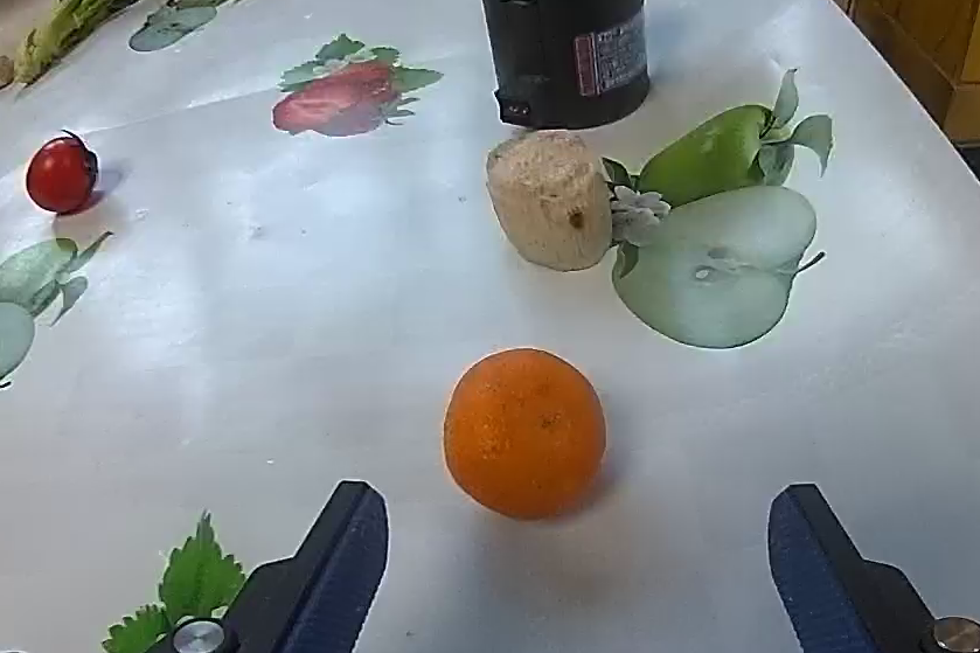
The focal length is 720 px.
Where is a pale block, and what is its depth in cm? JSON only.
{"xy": [549, 198], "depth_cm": 19.4}
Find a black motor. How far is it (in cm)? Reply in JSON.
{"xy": [568, 29], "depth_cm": 22.6}
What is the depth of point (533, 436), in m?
0.141
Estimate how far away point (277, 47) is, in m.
0.327
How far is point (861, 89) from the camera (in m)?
0.195
